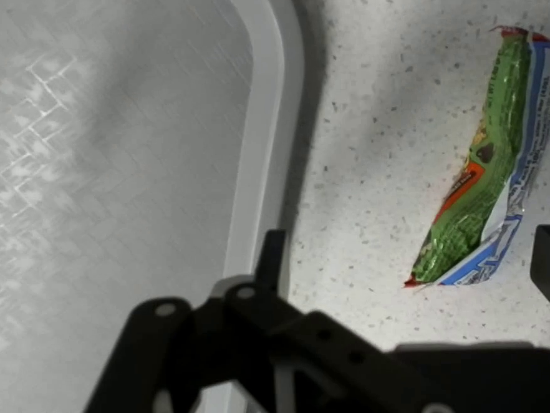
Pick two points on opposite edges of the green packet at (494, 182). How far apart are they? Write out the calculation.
Physical size ≈ 10.8 cm
Edge pixels: (457, 283), (548, 40)
Size in pixels = √((548 − 457)² + (283 − 40)²) = 259 px
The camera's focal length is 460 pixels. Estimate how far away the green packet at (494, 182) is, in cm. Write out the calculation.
Distance = focal length × physical size ÷ size in pixels = 460 × 10.8 ÷ 259 = 19.2 cm
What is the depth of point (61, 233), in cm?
20.6
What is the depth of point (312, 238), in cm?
22.3
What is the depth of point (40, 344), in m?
0.23
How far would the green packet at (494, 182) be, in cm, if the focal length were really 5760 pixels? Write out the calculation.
Distance = focal length × physical size ÷ size in pixels = 5760 × 10.8 ÷ 259 = 240.2 cm
